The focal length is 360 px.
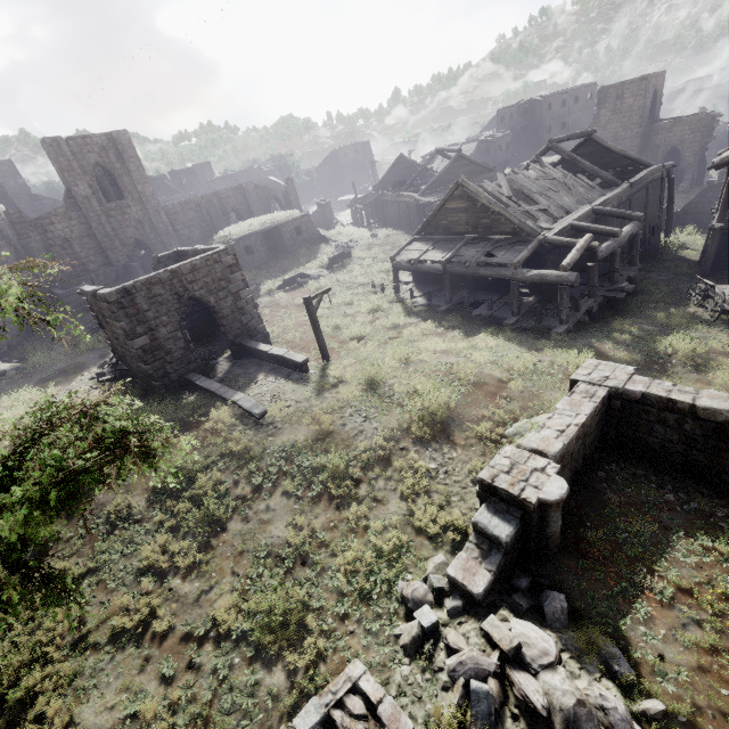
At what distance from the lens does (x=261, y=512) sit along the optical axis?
10359 millimetres

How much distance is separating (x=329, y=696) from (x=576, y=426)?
7.63 metres

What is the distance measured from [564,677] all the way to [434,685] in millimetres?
2163

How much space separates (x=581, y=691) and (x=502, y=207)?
755 inches

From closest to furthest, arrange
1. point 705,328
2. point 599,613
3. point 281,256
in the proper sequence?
1. point 599,613
2. point 705,328
3. point 281,256

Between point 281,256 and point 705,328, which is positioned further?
point 281,256

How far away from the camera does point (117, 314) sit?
47.9 feet

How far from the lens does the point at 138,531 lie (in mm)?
10203

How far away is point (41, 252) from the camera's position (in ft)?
90.9

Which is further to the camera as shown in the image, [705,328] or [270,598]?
[705,328]

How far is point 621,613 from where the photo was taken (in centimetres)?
712

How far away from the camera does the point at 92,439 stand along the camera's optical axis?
15.4ft

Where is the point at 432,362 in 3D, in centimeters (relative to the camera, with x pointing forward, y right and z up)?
(1553, 289, 7)

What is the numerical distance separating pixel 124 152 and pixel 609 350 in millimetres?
37657

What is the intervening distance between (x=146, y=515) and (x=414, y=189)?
120 feet

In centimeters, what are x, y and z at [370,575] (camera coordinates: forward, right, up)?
(837, 14, -485)

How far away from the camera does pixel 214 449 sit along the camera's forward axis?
12258 mm

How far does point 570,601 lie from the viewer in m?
7.44

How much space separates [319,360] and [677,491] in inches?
537

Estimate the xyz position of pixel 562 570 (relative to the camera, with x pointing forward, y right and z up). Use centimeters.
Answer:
(795, 431, -449)

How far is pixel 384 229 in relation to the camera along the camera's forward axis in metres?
36.3

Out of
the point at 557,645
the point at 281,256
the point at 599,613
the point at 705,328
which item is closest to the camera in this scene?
the point at 557,645

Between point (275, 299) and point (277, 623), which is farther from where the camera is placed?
point (275, 299)
